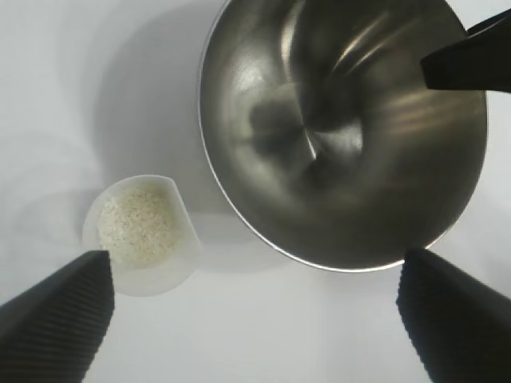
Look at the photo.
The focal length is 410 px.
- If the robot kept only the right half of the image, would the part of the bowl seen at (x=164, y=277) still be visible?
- No.
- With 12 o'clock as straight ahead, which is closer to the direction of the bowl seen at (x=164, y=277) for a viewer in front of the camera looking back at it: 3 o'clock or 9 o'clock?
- 3 o'clock.
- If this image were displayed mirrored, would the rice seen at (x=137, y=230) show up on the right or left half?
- Right.
